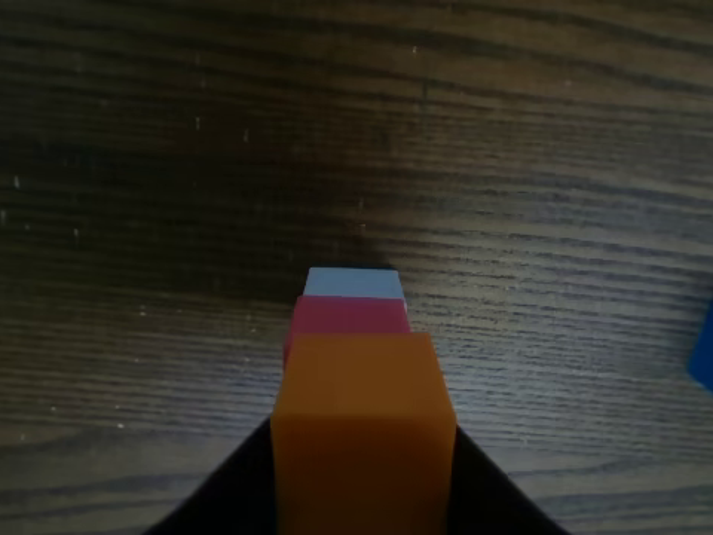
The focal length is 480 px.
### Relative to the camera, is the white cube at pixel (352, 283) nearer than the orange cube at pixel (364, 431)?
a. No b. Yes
a. No

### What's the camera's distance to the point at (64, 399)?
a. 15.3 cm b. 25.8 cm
a. 15.3 cm

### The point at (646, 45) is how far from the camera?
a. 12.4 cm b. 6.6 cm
a. 12.4 cm

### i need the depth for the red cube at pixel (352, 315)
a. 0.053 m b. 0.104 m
b. 0.104 m

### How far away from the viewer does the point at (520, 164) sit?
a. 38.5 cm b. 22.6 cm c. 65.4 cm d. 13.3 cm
d. 13.3 cm

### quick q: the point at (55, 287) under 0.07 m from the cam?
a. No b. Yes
a. No

